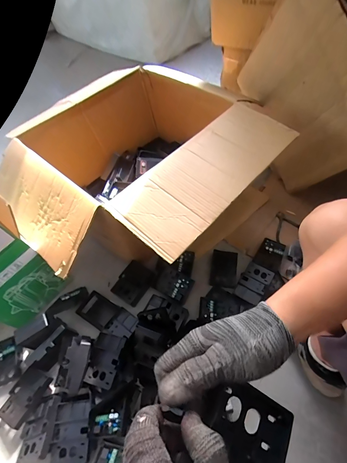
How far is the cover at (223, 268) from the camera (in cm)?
87.5
